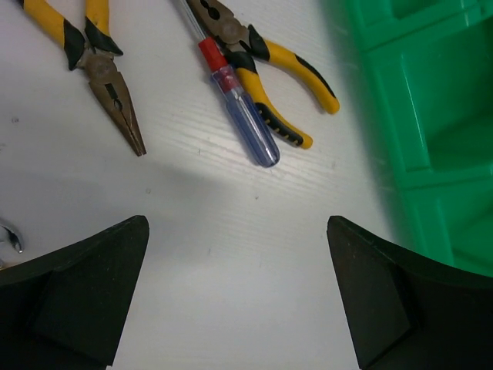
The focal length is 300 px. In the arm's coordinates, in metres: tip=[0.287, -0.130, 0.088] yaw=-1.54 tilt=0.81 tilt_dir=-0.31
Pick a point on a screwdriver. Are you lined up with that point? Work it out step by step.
Screwdriver: at (256, 134)
Going straight down, the gripper lands at: (203, 196)
Offset right in the image: about 0.038 m
Offset up in the image: about 0.047 m
Image right, in the arm's axes = (cos(yaw), sin(yaw)) = (cos(-1.54), sin(-1.54)) = (0.031, -1.000)
Image up, in the arm's axes = (-sin(yaw), cos(yaw)) = (1.000, 0.031)
Move = offset right * image right + offset up * image up = 0.038 * (0.031, -1.000) + 0.047 * (1.000, 0.031) = (0.048, -0.037) m
Target = tip + move = (0.287, -0.130) + (0.048, -0.037) = (0.335, -0.167) m
Distance to move = sqrt(0.048^2 + (-0.037)^2) = 0.061 m
Lined up (within 0.02 m)? 0.061 >= 0.02, so no
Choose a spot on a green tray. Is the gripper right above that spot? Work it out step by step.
Green tray: at (435, 90)
Going straight down, the gripper lands at: (203, 196)
Offset right in the image: about 0.229 m
Offset up in the image: about 0.091 m
Image right, in the arm's axes = (cos(yaw), sin(yaw)) = (cos(-1.54), sin(-1.54)) = (0.031, -1.000)
Image up, in the arm's axes = (-sin(yaw), cos(yaw)) = (1.000, 0.031)
Move = offset right * image right + offset up * image up = 0.229 * (0.031, -1.000) + 0.091 * (1.000, 0.031) = (0.098, -0.226) m
Target = tip + move = (0.287, -0.130) + (0.098, -0.226) = (0.385, -0.356) m
Distance to move = sqrt(0.098^2 + (-0.226)^2) = 0.246 m
Lined up (within 0.02 m)? 0.246 >= 0.02, so no
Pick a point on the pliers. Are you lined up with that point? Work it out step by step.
Pliers: at (242, 44)
Going straight down, the gripper lands at: (203, 196)
Offset right in the image: about 0.029 m
Offset up in the image: about 0.111 m
Image right, in the arm's axes = (cos(yaw), sin(yaw)) = (cos(-1.54), sin(-1.54)) = (0.031, -1.000)
Image up, in the arm's axes = (-sin(yaw), cos(yaw)) = (1.000, 0.031)
Move = offset right * image right + offset up * image up = 0.029 * (0.031, -1.000) + 0.111 * (1.000, 0.031) = (0.112, -0.026) m
Target = tip + move = (0.287, -0.130) + (0.112, -0.026) = (0.399, -0.156) m
Distance to move = sqrt(0.112^2 + (-0.026)^2) = 0.115 m
Lined up (within 0.02 m)? 0.115 >= 0.02, so no
